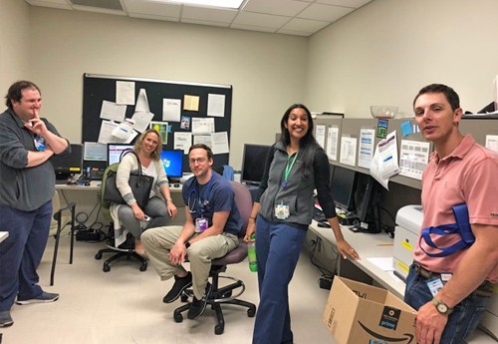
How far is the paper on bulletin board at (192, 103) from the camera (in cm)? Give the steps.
Edges: (190, 95), (191, 111)
Actual size ≈ 19.4 cm
Apparent size = √((191 - 190)² + (111 - 95)²) = 16 px
Focal length ≈ 360 px
Distance from the camera = focal length × actual size / apparent size = 360 × 19.4 / 16 = 436.5 cm
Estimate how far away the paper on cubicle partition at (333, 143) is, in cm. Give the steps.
Edges: (333, 125), (330, 160)
Actual size ≈ 28.9 cm
Apparent size = √((333 - 330)² + (160 - 125)²) = 35 px
Distance from the camera = focal length × actual size / apparent size = 360 × 28.9 / 35 = 297.3 cm
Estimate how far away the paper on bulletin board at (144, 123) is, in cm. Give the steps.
Edges: (149, 111), (138, 132)
Actual size ≈ 27.0 cm
Apparent size = √((149 - 138)² + (132 - 111)²) = 24 px
Distance from the camera = focal length × actual size / apparent size = 360 × 27.0 / 24 = 405.0 cm
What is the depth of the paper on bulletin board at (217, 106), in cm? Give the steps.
Edges: (216, 94), (216, 116)
Actual size ≈ 28.1 cm
Apparent size = 116 - 94 = 22 px
Distance from the camera = focal length × actual size / apparent size = 360 × 28.1 / 22 = 459.8 cm
